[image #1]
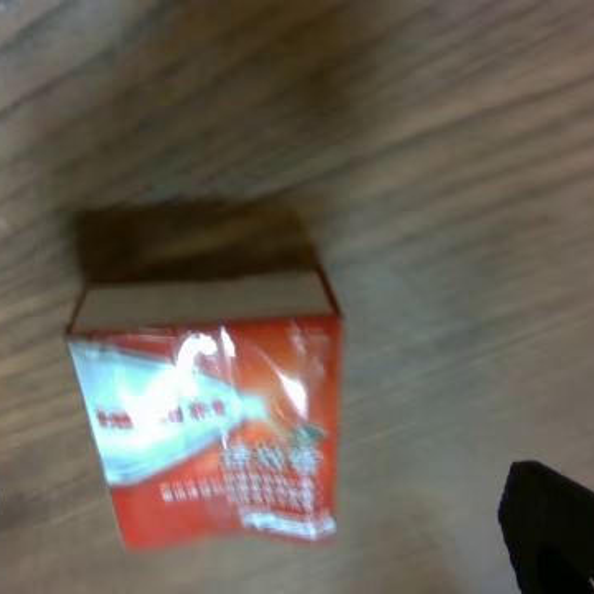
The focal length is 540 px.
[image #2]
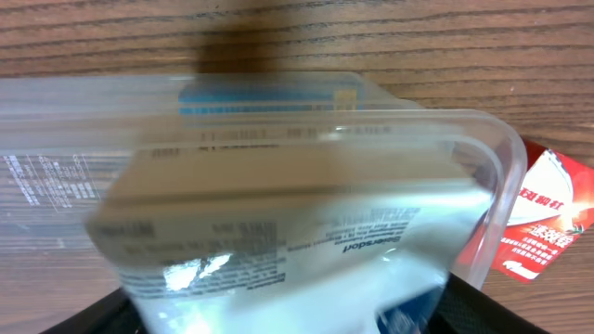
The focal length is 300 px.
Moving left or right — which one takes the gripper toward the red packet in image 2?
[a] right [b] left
[a]
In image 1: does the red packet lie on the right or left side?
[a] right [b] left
[b]
